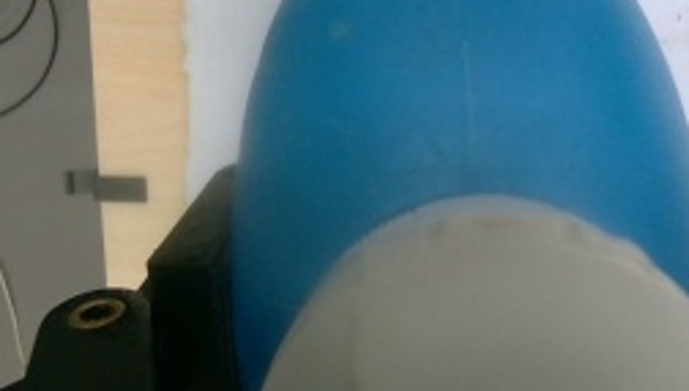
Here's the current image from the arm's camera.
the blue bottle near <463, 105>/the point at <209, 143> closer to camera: The blue bottle near <463, 105>
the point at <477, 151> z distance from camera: 7.4 cm
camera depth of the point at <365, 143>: 7.8 cm
